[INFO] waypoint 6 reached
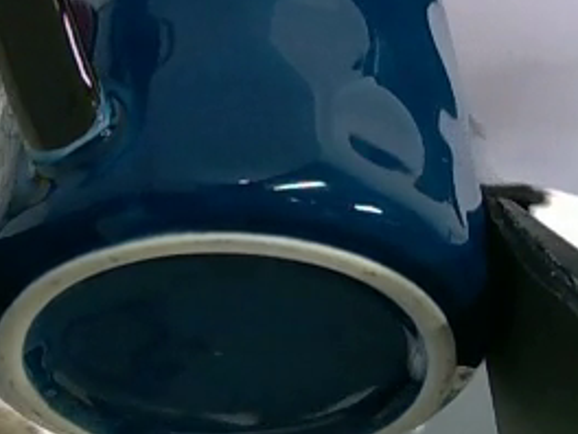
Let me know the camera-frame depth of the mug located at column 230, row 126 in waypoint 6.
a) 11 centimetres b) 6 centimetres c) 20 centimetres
a

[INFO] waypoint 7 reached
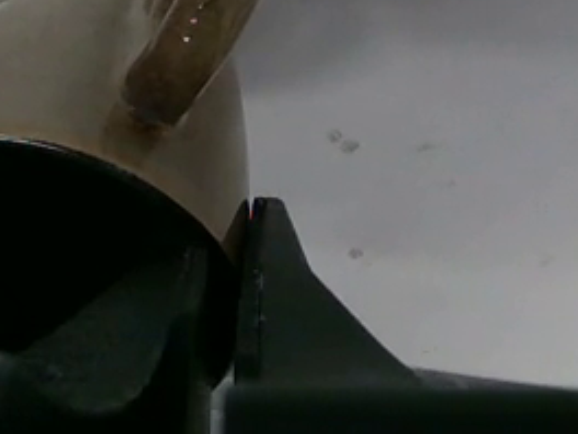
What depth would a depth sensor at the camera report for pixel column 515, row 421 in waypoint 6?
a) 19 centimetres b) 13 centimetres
b

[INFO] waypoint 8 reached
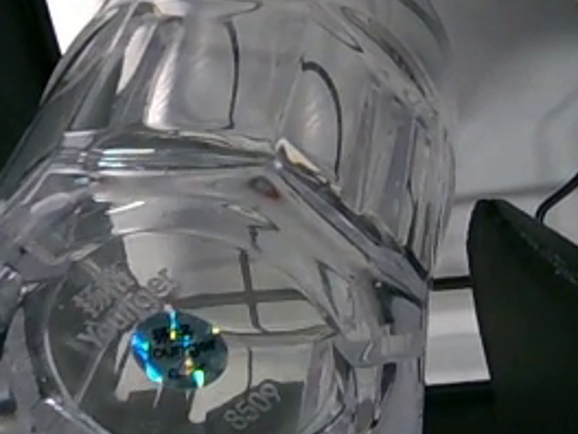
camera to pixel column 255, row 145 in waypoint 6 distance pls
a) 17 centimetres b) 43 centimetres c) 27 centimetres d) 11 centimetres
d

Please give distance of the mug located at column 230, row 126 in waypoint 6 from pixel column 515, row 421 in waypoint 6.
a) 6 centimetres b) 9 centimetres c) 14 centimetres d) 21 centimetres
a

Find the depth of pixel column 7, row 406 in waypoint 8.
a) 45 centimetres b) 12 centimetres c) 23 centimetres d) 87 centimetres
b

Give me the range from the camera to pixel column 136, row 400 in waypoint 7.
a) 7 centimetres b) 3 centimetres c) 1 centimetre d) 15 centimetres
a

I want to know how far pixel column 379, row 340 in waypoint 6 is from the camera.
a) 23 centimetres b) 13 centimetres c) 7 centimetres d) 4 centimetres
b

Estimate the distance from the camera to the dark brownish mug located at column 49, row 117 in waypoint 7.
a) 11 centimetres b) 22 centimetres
a

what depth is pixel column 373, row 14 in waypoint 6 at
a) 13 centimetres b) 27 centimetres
a

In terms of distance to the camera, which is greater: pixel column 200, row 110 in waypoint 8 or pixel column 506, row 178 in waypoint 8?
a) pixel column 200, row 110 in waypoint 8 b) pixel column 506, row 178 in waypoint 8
b

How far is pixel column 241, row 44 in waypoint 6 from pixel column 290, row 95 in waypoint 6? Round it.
1 centimetre

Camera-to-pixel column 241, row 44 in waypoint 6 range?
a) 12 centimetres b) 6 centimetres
a

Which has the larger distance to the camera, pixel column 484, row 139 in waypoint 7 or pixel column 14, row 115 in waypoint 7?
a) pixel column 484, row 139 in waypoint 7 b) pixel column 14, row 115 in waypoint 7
a

